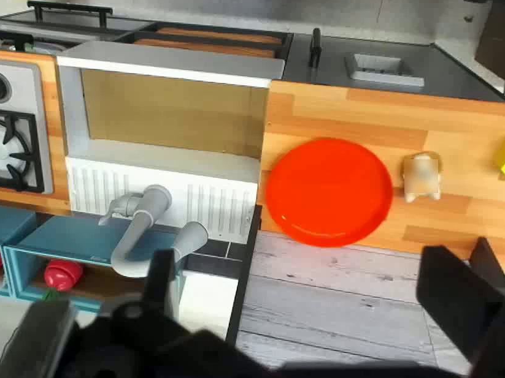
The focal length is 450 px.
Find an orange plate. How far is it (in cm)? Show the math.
Position in the image: (330, 182)
Edge pixels: (274, 220), (383, 165)
Size in pixels = √((383 - 274)² + (220 - 165)²) = 122 px
True size ≈ 18.5 cm
Depth = focal length · true size / size in pixels = 450 · 18.5 / 122 = 68.2 cm
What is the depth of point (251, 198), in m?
0.73
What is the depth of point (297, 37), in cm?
105.4
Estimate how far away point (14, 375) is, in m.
0.09
